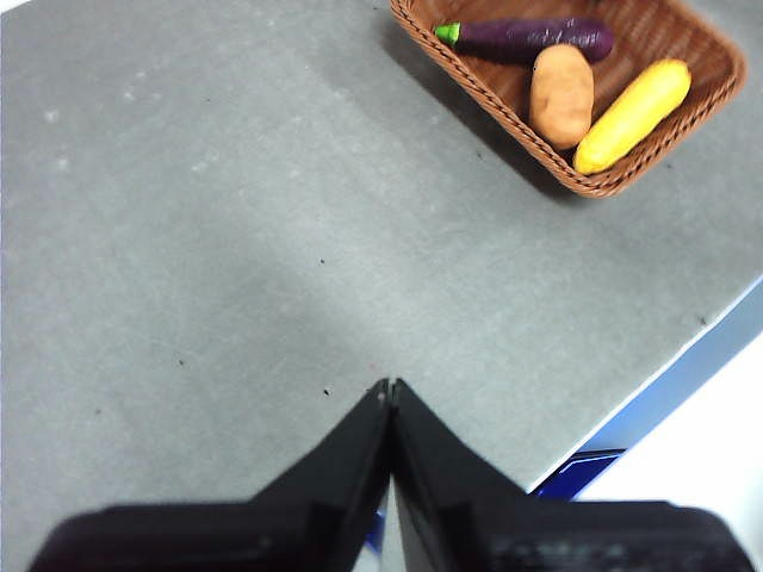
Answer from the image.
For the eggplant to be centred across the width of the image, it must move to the left.
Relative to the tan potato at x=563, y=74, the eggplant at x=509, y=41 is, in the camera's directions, 4cm to the left, 5cm up and 4cm forward.
